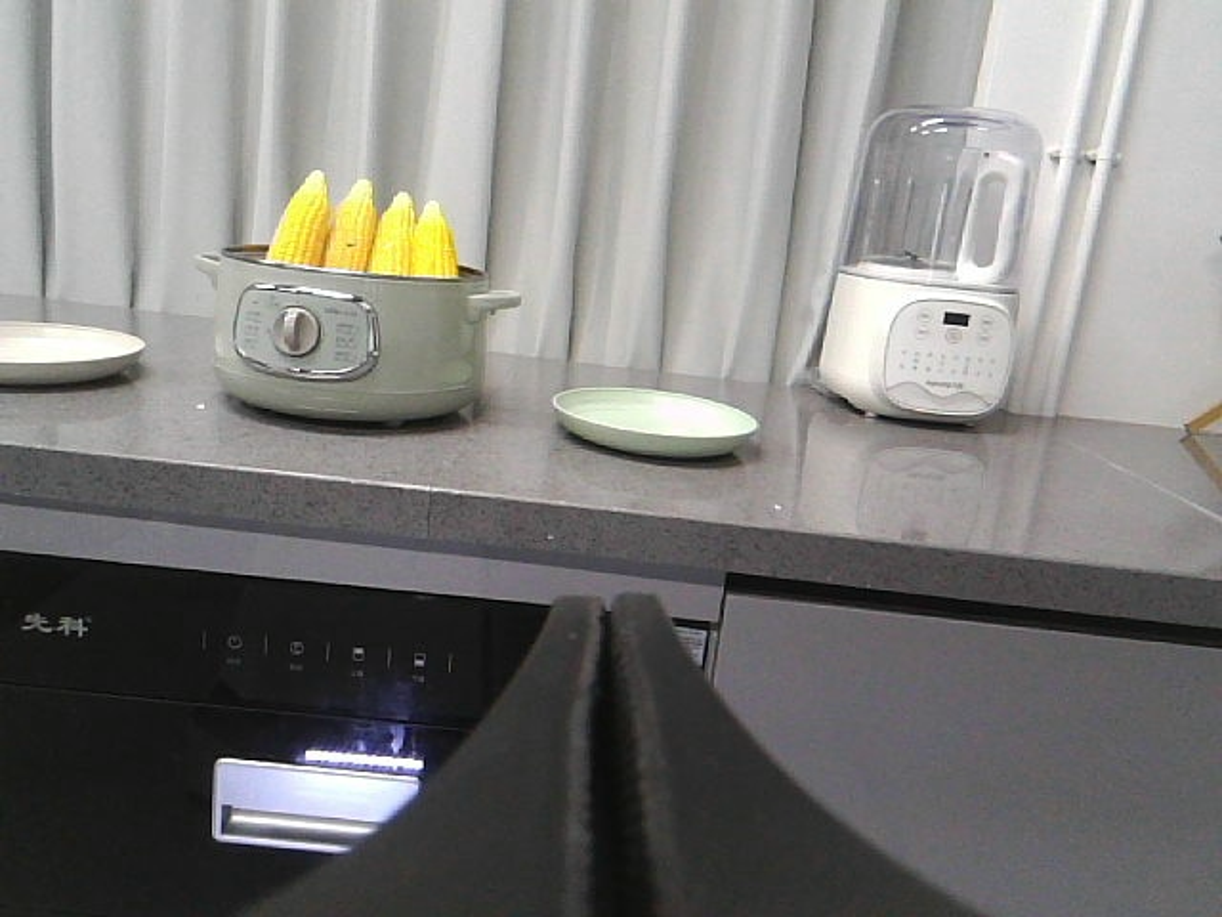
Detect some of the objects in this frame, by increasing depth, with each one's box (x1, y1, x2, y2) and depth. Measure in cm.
1. black dishwasher: [0, 552, 546, 917]; 75.8 cm
2. gray cooking pot: [195, 246, 521, 420]; 77.0 cm
3. yellow corn cob: [267, 170, 330, 266]; 90.3 cm
4. yellow corn cob: [411, 201, 458, 277]; 91.9 cm
5. white plate: [0, 321, 145, 384]; 92.8 cm
6. white plate: [554, 388, 758, 458]; 94.5 cm
7. yellow corn cob: [323, 180, 378, 271]; 94.8 cm
8. yellow corn cob: [369, 193, 416, 275]; 95.2 cm
9. white blender: [817, 107, 1041, 422]; 108.3 cm

